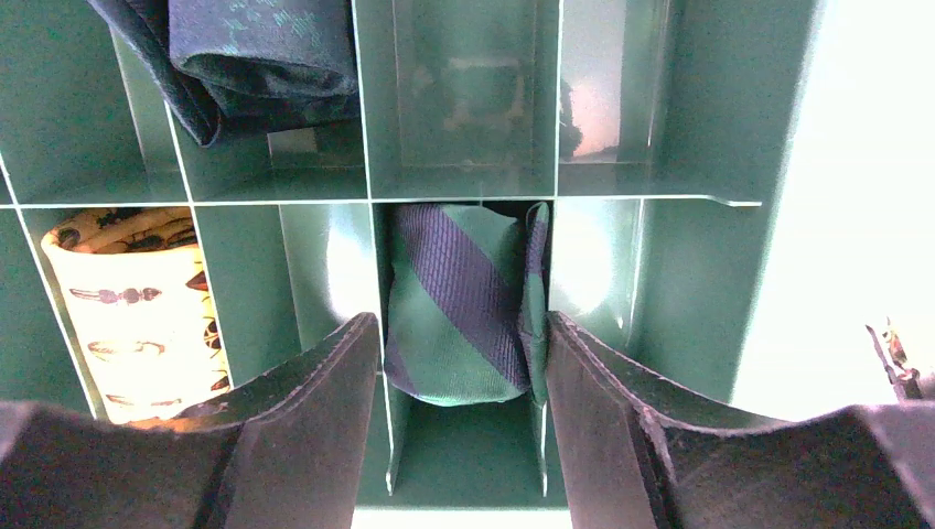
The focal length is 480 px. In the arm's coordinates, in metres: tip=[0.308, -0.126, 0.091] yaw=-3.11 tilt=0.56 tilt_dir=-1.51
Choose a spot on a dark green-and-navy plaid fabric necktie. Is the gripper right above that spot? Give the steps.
Dark green-and-navy plaid fabric necktie: pixel (465, 325)
Spot straight below the gripper: (460, 318)
Gap right in the picture ≈ 0.001 m
Gap up in the picture ≈ -0.002 m
Picture right, in the arm's axes = (cos(yaw), sin(yaw)) = (cos(-3.11), sin(-3.11)) = (-1.000, -0.032)
Picture up, in the arm's axes = (-sin(yaw), cos(yaw)) = (0.032, -1.000)
Move = gap right · picture right + gap up · picture up = 0.001 · (-1.000, -0.032) + (-0.002) · (0.032, -1.000) = (-0.001, 0.002) m
New position = tip + move = (0.308, -0.126) + (-0.001, 0.002) = (0.307, -0.124) m
Length of the move = √((-0.001)² + 0.002²) = 0.002 m
Lined up (within 0.02 m)? 0.002 < 0.02, so yes
